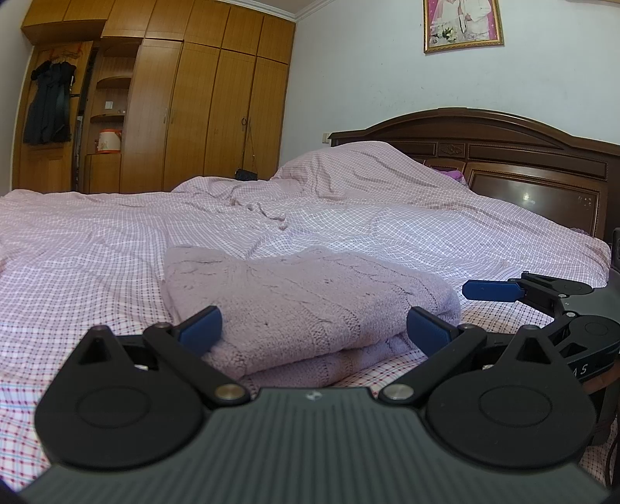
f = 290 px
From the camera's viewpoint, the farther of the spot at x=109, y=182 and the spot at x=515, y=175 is the spot at x=109, y=182.
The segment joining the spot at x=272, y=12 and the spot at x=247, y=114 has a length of 1.4 metres.
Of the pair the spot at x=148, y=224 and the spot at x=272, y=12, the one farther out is the spot at x=272, y=12.
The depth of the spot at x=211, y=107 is 2.6 metres.
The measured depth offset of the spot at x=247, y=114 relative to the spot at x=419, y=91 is 1.2 metres.
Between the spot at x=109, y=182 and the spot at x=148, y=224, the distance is 2.5 metres.
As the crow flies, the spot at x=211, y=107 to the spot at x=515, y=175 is 2.7 metres.
